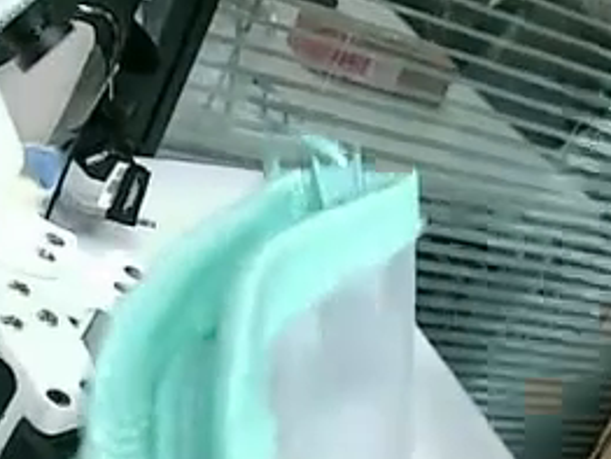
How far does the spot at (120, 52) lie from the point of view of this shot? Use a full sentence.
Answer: The spot at (120, 52) sits 72.3 cm from the camera.
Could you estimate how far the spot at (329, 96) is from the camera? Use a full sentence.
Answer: Along the camera's viewing axis, the spot at (329, 96) is 102.2 cm out.
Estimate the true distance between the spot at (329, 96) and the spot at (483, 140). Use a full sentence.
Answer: Taking depth into account, the spot at (329, 96) and the spot at (483, 140) are 20.4 cm apart.
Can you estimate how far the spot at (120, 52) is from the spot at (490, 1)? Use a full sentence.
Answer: A string stretched from the spot at (490, 1) to the spot at (120, 52) would measure 45.0 cm.
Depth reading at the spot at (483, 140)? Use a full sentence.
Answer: The depth of the spot at (483, 140) is 113.6 cm.
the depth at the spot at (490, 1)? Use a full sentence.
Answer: The estimated depth of the spot at (490, 1) from the camera is 104.2 cm.
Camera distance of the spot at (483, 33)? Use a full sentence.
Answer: From the lens, the spot at (483, 33) is about 106.0 cm away.
